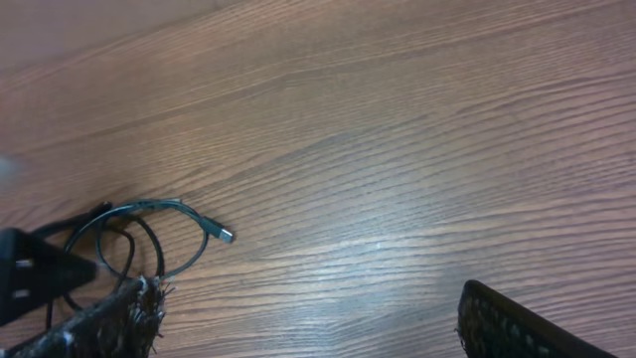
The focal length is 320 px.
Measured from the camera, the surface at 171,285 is thirty-four centimetres away.
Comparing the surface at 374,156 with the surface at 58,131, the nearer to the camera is the surface at 374,156.
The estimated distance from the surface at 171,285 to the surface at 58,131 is thirty centimetres.
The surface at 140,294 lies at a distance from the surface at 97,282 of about thirty-six centimetres.
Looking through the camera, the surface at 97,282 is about thirty-six centimetres away.
